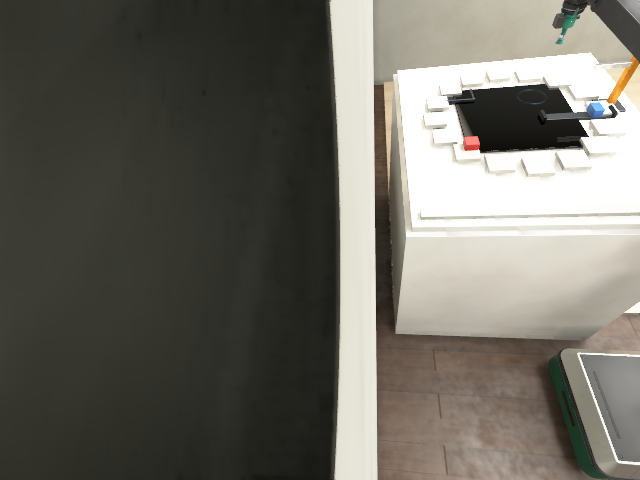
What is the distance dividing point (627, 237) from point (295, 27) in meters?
1.23

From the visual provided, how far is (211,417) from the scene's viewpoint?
16.6 centimetres

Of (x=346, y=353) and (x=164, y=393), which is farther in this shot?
(x=164, y=393)

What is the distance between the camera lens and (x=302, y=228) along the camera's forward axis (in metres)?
0.38

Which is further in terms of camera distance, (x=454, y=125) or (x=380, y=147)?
(x=380, y=147)

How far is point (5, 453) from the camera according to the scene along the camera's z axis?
74 millimetres

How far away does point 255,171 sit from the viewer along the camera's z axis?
9.09 inches

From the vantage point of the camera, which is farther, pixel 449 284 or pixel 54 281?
pixel 449 284

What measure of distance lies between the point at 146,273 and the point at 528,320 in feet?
5.99

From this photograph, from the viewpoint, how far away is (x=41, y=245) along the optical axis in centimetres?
8.3

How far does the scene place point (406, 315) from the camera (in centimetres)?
164.6

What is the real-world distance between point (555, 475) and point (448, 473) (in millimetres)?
435

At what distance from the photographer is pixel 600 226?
1040mm

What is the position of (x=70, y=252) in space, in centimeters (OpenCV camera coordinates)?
(-6.8, 0.3, 9.0)

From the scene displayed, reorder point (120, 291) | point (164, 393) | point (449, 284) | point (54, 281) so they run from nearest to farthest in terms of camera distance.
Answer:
point (54, 281) < point (120, 291) < point (164, 393) < point (449, 284)

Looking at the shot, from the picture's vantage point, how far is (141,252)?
4.64 inches

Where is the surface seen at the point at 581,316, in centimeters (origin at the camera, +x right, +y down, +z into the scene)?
(117.5, 34.4, 148.8)

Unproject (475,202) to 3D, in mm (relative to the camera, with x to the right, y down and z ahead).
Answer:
(540, -130, 1151)

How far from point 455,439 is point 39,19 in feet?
6.13

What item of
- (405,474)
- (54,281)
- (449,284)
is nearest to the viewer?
(54,281)

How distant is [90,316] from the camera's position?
0.10 metres

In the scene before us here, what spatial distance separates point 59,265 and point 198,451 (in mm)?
114

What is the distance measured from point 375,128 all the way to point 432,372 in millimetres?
2122
